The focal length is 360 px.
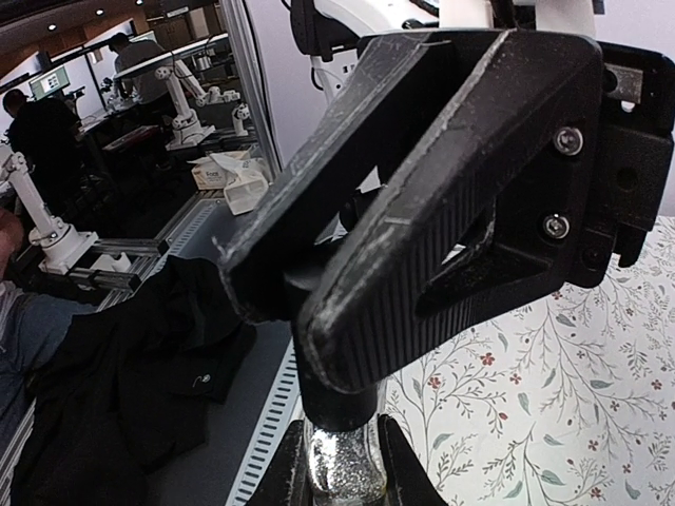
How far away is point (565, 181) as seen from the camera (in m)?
0.067

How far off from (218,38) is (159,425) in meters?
0.821

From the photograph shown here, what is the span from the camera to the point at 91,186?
2.850m

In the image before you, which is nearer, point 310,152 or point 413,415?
point 310,152

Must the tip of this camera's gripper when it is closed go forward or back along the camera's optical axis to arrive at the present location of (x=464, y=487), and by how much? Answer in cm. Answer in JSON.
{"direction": "forward", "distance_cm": 21.0}

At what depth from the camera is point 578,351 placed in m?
0.391

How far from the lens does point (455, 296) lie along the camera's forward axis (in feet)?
0.208

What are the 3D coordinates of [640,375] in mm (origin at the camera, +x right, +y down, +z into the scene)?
(396, 164, 335)

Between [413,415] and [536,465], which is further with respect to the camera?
[413,415]

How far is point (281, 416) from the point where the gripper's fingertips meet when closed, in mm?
357

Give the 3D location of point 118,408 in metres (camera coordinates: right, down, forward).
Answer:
(-0.302, 0.216, 0.397)

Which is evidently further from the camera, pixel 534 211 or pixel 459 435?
pixel 459 435

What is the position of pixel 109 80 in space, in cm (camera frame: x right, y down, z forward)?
(-258.7, -191.9, 316.0)

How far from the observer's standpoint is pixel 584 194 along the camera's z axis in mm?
69

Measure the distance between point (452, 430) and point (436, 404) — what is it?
4.0cm

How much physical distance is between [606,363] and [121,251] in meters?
0.959

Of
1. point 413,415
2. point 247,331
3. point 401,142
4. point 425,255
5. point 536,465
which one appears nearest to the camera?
point 425,255

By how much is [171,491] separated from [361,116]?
1.530 ft

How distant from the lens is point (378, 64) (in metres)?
0.075

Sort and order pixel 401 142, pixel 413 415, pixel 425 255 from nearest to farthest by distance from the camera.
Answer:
1. pixel 425 255
2. pixel 401 142
3. pixel 413 415

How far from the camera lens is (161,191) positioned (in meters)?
3.026

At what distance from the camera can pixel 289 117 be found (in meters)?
0.717

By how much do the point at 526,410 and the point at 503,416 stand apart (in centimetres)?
3.0

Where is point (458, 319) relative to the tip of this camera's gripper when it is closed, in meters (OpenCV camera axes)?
(0.021, -0.039, -0.029)

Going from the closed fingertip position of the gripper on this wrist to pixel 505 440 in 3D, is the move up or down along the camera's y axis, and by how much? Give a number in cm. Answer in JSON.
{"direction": "down", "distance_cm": 15.9}

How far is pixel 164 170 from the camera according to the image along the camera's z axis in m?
3.404

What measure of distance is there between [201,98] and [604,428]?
4.477 ft
